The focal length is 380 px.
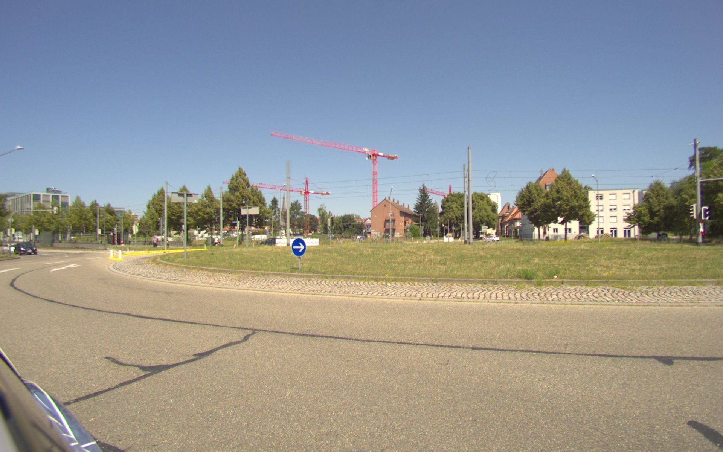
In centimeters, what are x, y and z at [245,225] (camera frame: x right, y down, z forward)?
(-2178, 6, 7387)

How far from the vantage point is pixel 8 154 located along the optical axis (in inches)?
1398

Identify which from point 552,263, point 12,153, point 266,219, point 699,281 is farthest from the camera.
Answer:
point 266,219

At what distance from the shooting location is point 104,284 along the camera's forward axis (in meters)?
11.7

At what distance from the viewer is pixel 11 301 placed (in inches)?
347

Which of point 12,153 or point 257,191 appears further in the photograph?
point 257,191

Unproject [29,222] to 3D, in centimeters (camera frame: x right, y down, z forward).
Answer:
(-6219, -44, 7151)

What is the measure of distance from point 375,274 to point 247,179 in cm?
6832

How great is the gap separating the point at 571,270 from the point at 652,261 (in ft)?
17.6

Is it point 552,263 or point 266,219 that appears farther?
point 266,219

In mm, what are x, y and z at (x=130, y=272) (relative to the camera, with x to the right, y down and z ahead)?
(-8788, 1804, 14682)

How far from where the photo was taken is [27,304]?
27.2 feet

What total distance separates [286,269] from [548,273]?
26.0 ft

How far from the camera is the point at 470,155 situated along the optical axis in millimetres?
33021

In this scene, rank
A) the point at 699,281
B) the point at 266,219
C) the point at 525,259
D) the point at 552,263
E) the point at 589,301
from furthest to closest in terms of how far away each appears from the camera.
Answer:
the point at 266,219 > the point at 525,259 > the point at 552,263 > the point at 699,281 > the point at 589,301

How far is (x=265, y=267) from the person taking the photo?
533 inches

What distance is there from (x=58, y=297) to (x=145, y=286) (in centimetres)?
205

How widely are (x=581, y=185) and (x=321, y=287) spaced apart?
6452cm

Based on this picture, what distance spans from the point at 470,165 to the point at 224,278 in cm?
2642

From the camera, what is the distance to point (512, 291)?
27.5 ft

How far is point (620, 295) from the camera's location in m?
7.71

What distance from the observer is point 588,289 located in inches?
329

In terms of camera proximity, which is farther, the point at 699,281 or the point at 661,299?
the point at 699,281
